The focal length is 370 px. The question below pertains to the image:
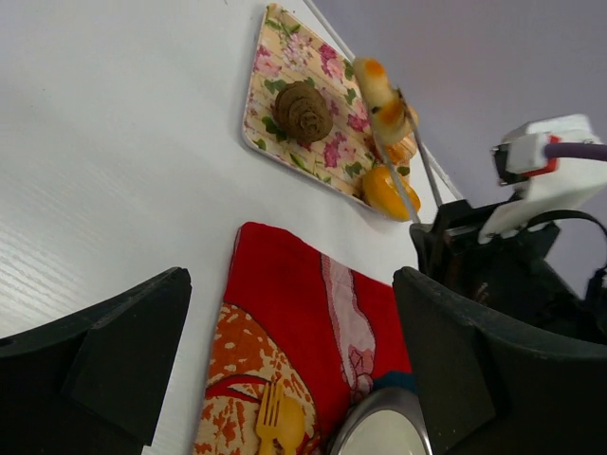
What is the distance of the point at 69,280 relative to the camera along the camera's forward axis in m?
0.268

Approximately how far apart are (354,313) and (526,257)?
0.235m

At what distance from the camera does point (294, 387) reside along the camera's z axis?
1.205ft

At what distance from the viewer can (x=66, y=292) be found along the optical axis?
0.265 metres

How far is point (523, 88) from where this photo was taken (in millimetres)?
541

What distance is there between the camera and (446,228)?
0.252 m

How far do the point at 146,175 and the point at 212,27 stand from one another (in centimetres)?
20.0

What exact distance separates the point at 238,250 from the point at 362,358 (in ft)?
0.665

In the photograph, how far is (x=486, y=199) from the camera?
73.0 cm

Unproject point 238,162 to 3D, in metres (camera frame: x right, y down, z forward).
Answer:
(-0.071, -0.074, 0.390)

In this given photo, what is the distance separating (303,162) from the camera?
1.486 ft

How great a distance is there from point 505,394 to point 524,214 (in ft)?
0.629

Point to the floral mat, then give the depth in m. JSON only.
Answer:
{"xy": [275, 57], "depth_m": 0.458}

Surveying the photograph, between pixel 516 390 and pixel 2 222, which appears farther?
pixel 2 222

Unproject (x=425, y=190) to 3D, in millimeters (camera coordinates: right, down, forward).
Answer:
(206, -74, 639)

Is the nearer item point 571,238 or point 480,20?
point 480,20

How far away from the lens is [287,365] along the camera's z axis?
1.206 ft

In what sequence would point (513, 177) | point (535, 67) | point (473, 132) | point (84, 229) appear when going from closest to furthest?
1. point (513, 177)
2. point (84, 229)
3. point (535, 67)
4. point (473, 132)
